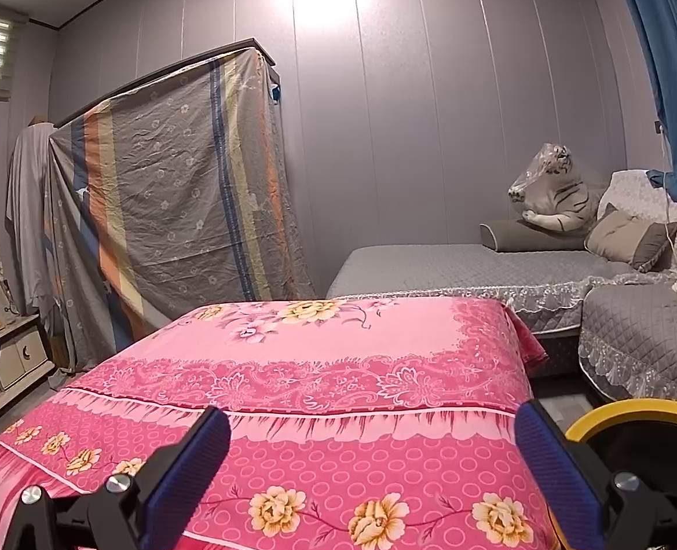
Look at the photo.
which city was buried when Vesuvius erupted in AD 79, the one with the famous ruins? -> Pompeii was buried in that eruption.
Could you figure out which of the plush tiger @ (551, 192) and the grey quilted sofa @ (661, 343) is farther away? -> the plush tiger
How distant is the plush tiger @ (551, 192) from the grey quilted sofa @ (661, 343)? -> ~1.3 m
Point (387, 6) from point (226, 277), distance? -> ~1.9 m
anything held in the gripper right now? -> No, there's nothing between the jaws.
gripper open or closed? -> Wide open
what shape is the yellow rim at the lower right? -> It's rounded, curving like part of a circle.
